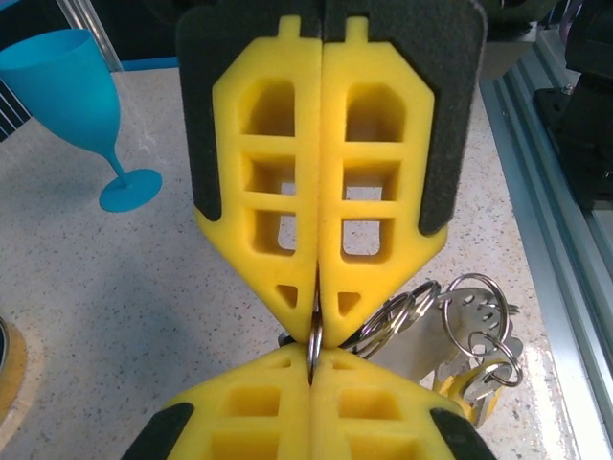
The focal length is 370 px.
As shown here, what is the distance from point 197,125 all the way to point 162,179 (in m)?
0.407

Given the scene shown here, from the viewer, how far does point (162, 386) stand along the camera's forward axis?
272 mm

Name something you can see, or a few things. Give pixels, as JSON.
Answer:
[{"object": "keyring", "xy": [313, 337]}]

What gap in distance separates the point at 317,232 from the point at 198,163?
0.088ft

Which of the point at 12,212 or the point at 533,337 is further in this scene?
the point at 12,212

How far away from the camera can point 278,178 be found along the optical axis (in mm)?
85

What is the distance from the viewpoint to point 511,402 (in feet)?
0.761

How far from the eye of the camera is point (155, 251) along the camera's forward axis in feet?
1.204

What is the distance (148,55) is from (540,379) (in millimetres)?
819

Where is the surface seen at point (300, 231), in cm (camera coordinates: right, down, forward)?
(-0.1, 0.0, 7.4)

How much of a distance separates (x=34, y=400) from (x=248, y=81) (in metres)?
0.329

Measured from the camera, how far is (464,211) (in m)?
0.344

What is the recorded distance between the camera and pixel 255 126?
75 millimetres

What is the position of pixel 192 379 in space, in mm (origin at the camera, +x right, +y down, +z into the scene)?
(-84, 111, 273)

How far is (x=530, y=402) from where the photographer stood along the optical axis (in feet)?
0.756

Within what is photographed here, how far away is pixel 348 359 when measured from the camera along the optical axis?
81 millimetres

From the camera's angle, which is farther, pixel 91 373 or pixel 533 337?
pixel 91 373

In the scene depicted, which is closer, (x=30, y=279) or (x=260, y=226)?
(x=260, y=226)
